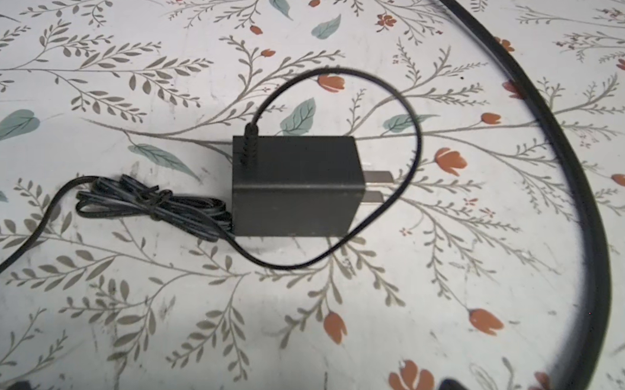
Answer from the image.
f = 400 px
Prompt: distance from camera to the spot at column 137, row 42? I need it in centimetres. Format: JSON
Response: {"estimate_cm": 22.7}

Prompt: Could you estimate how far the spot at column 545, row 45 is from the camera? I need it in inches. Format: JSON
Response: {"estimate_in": 11.1}

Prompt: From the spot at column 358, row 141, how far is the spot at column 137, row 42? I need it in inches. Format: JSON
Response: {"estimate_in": 5.7}

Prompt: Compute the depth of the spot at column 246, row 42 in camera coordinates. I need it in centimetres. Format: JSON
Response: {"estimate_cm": 24.2}

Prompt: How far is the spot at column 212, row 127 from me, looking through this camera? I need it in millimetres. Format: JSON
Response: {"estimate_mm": 200}

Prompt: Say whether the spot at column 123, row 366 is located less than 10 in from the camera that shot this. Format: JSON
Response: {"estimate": true}

